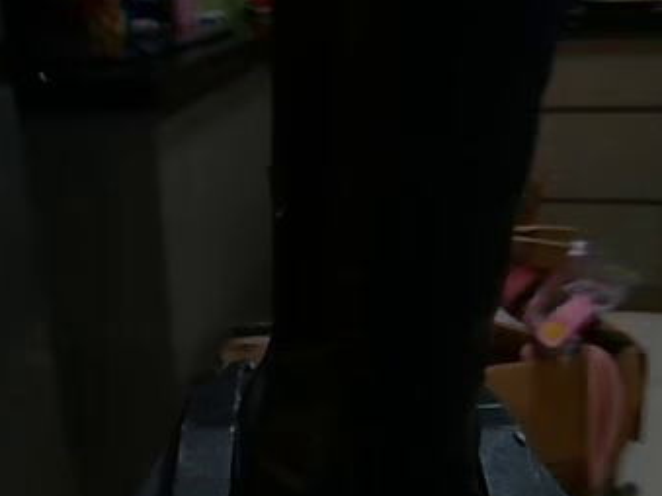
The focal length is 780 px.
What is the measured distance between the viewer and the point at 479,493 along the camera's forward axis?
7.7 centimetres

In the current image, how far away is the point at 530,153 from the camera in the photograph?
0.218 ft

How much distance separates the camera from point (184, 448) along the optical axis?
7.6cm

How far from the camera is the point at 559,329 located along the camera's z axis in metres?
1.204

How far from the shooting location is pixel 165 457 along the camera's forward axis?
78 millimetres
